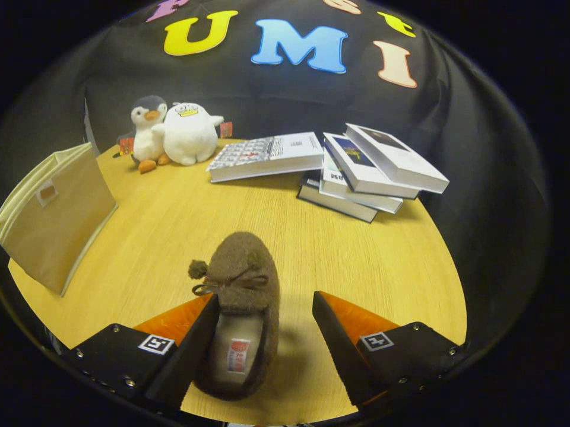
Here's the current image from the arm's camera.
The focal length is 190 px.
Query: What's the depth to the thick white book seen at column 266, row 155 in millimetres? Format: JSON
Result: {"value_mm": 366}
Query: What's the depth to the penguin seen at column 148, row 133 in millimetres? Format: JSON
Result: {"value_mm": 361}
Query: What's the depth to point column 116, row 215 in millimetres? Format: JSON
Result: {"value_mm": 295}
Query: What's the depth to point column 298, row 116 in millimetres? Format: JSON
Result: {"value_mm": 660}
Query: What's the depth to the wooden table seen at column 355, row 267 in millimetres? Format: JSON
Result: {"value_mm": 269}
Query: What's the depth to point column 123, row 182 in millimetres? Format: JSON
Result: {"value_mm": 375}
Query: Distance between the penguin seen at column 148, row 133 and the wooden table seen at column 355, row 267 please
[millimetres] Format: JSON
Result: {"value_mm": 556}
